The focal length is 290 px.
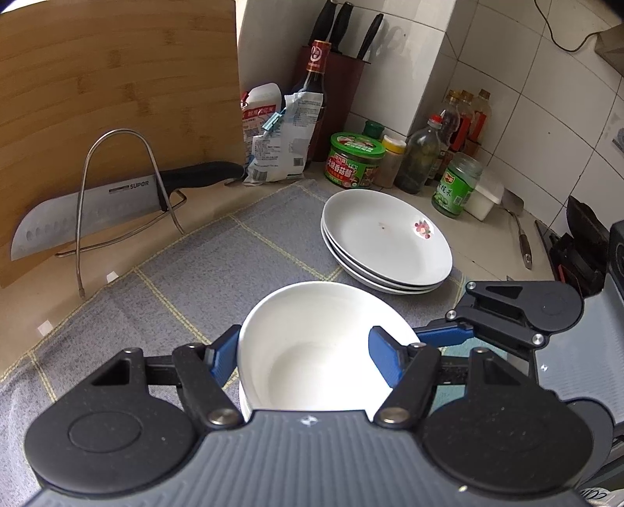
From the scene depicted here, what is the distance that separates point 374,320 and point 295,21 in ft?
1.726

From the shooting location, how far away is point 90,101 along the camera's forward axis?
17.8 cm

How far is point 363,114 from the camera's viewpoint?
553 millimetres

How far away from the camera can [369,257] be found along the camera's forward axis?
1.153ft

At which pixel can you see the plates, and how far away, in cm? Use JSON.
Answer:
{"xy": [386, 242], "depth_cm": 38.4}

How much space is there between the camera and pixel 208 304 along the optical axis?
0.269m

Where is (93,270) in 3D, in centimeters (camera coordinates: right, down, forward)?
(-23.3, 0.8, 25.3)

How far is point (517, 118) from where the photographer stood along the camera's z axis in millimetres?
662

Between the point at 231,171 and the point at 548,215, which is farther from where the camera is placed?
the point at 548,215

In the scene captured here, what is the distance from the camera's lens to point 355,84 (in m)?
0.481

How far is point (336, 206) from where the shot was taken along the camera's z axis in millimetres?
374

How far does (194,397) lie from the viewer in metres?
0.064

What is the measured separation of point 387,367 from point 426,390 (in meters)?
0.045

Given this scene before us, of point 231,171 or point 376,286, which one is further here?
point 231,171

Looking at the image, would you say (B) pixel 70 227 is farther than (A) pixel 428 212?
No

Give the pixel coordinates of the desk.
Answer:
(164, 218)

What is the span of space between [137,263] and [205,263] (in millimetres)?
78

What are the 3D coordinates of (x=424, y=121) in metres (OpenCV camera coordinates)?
(0.251, -0.308, 0.543)

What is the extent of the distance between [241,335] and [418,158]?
51.8cm
